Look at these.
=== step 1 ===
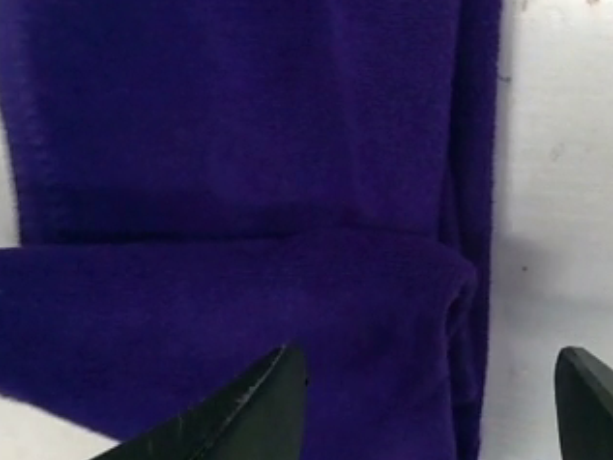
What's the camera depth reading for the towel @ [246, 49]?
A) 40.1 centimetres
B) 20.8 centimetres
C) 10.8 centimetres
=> B)
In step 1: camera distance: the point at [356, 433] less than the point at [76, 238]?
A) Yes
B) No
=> A)
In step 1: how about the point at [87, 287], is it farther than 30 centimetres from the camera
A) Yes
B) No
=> B)
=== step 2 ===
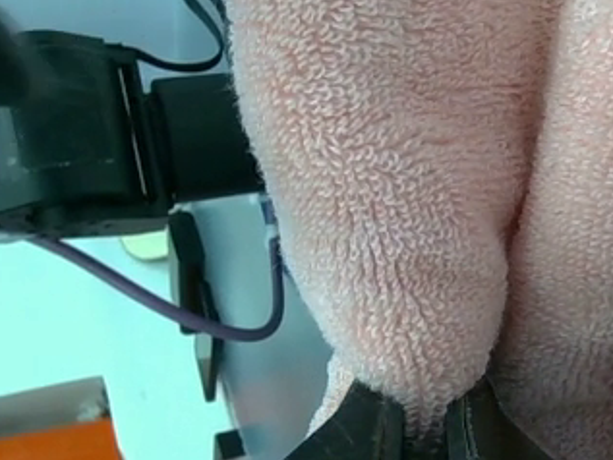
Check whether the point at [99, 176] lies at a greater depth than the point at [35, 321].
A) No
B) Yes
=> A)
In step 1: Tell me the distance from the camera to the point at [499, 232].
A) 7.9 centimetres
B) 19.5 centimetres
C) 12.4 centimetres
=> B)
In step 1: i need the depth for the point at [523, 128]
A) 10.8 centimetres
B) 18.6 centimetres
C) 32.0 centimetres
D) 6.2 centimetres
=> B)
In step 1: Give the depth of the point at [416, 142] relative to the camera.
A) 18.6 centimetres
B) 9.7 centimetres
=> A)
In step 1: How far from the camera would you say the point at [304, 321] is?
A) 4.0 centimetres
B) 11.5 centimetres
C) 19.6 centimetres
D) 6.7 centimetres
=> C)
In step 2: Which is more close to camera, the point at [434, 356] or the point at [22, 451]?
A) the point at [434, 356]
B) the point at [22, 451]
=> A)
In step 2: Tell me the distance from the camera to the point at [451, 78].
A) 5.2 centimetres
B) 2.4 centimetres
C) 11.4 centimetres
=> C)
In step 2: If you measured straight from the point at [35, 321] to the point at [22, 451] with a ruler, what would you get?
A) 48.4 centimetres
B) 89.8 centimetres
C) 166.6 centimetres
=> A)
